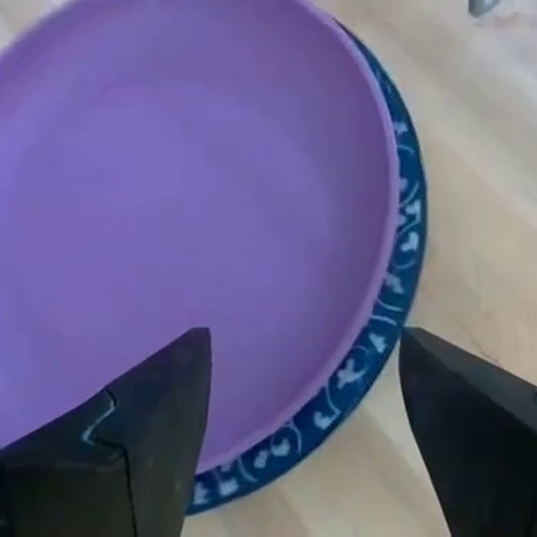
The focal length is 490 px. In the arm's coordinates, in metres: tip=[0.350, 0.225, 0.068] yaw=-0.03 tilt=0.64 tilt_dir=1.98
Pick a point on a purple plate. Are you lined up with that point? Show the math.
Purple plate: pixel (163, 181)
Going straight down, the gripper lands at: (348, 354)
Gap right in the image ≈ -0.080 m
Gap up in the image ≈ 0.074 m
Image right, in the arm's axes = (cos(yaw), sin(yaw)) = (cos(-0.03), sin(-0.03)) = (1.000, -0.030)
Image up, in the arm's axes = (-sin(yaw), cos(yaw)) = (0.030, 1.000)
Move = gap right · image right + gap up · image up = -0.080 · (1.000, -0.030) + 0.074 · (0.030, 1.000) = (-0.078, 0.076) m
Target = tip + move = (0.350, 0.225) + (-0.078, 0.076) = (0.272, 0.301) m
Distance to move = √((-0.078)² + 0.076²) = 0.109 m
Lined up (within 0.02 m)? 0.109 ≥ 0.02, so no
